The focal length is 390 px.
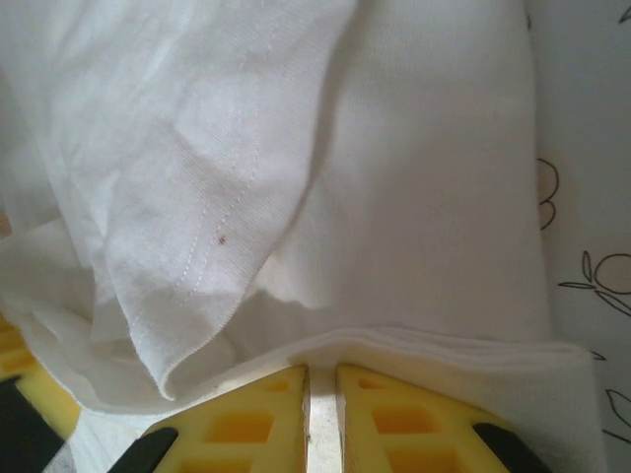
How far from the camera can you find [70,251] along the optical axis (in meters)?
0.172

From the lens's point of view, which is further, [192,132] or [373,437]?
[192,132]

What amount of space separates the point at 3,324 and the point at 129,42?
0.436ft

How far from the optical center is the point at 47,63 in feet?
0.473

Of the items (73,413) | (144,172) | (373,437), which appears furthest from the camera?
(73,413)

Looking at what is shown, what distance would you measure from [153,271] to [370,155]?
65 mm

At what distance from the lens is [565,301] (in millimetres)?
66

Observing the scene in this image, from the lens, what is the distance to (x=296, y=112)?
7.6 cm

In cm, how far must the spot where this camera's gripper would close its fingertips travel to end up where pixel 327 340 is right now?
1.6

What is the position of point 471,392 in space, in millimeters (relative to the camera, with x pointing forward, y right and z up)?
(69, 28, -28)

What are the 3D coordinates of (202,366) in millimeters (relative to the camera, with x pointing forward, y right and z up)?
(95, -29, -32)

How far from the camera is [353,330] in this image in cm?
8.2

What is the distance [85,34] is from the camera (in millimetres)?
124

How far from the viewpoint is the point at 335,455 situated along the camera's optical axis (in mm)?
100

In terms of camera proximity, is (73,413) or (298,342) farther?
(73,413)

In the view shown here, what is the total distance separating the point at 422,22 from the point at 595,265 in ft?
0.164

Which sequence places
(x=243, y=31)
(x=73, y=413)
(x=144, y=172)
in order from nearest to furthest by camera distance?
1. (x=243, y=31)
2. (x=144, y=172)
3. (x=73, y=413)

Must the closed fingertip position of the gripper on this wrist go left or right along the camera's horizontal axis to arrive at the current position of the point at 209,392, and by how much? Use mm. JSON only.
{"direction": "left", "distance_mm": 26}

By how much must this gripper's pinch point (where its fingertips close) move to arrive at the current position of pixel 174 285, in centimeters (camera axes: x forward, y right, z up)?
(0.3, -3.7, 2.3)

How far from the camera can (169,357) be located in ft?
0.298

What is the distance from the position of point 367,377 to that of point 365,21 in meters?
0.070

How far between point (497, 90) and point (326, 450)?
0.306ft

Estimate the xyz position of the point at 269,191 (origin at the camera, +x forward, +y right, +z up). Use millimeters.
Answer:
(82, -10, 9)

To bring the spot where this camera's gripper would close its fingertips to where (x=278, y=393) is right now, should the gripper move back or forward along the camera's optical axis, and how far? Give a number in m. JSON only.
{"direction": "back", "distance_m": 0.018}

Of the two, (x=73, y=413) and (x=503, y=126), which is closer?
(x=503, y=126)

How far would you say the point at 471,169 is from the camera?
6.6 cm
